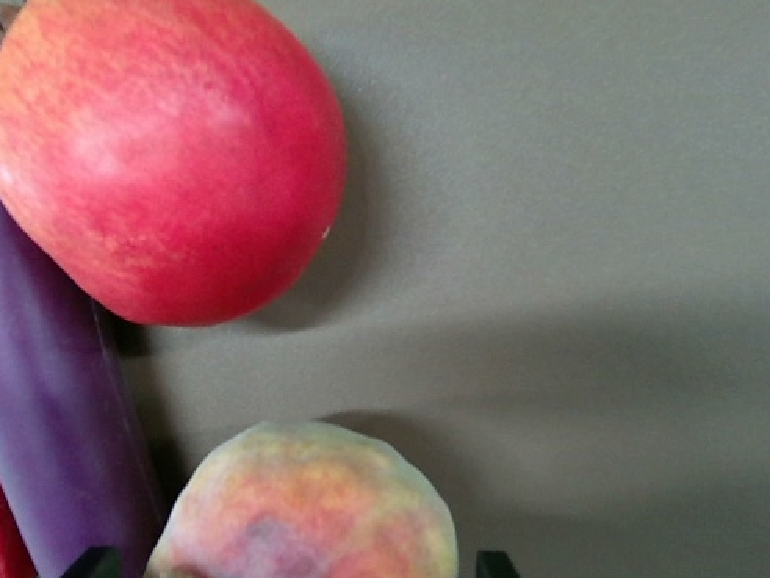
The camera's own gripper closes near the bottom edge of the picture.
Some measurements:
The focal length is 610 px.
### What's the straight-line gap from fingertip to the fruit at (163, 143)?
0.112m.

